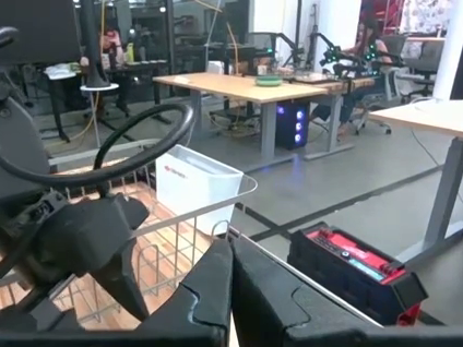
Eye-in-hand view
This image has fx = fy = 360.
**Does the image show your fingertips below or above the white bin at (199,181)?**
below

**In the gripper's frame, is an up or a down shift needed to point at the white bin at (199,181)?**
down

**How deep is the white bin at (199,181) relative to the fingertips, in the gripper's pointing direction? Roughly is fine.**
407 mm

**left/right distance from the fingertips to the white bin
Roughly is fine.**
21 mm to the left

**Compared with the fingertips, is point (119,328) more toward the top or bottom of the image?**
bottom

